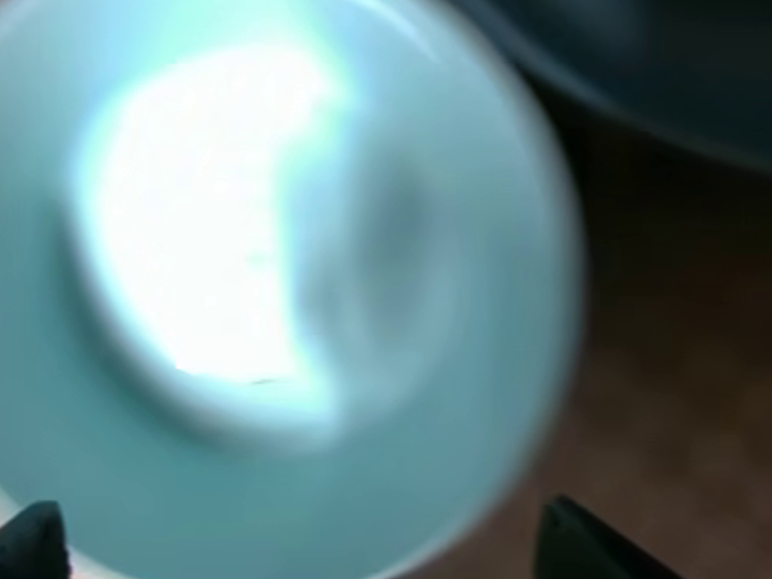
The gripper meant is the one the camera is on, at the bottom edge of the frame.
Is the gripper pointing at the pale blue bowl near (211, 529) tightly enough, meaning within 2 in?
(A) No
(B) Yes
(B)
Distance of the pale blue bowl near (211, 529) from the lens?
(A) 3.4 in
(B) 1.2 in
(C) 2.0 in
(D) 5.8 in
(D)
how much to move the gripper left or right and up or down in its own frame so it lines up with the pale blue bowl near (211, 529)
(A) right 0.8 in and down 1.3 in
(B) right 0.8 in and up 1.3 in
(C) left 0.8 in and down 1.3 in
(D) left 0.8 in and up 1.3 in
(C)
